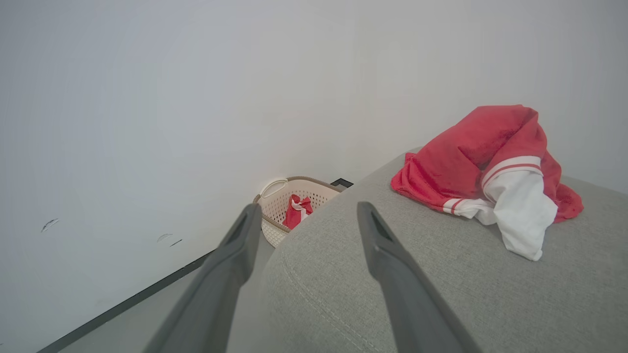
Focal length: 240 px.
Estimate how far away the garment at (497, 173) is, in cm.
31.3
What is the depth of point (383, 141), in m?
0.877
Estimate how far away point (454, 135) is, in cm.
31.8
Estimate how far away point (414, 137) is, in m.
0.786
